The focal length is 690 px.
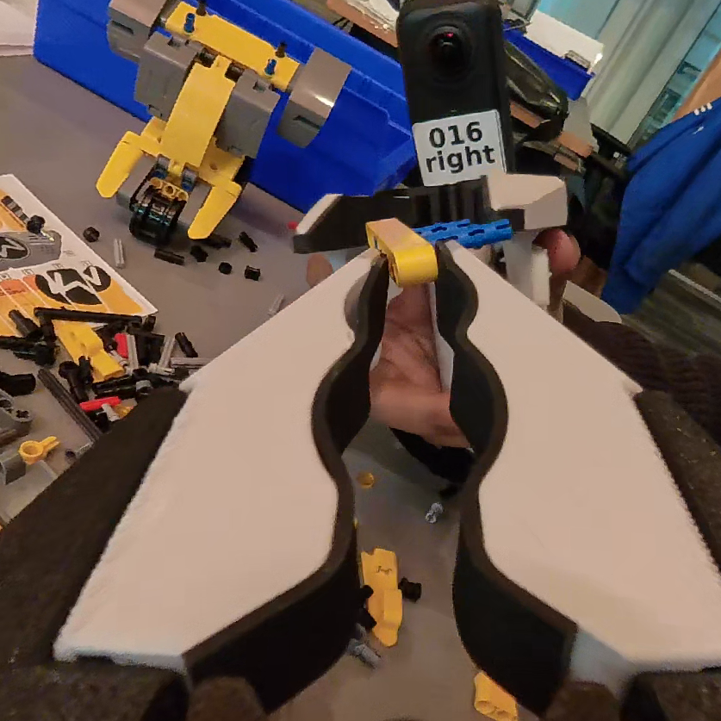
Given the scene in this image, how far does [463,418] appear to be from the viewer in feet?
0.353

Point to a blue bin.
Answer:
(345, 64)

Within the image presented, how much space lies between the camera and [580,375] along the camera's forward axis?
97 millimetres

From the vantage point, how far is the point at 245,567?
74 millimetres

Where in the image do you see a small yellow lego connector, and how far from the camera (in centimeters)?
(400, 260), 13.4 centimeters

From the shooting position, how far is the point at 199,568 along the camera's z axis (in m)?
0.074

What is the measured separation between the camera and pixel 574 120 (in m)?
2.001

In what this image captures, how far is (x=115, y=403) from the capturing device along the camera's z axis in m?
0.294

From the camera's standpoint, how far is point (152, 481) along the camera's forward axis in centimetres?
8.4

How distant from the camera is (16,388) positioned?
0.912ft
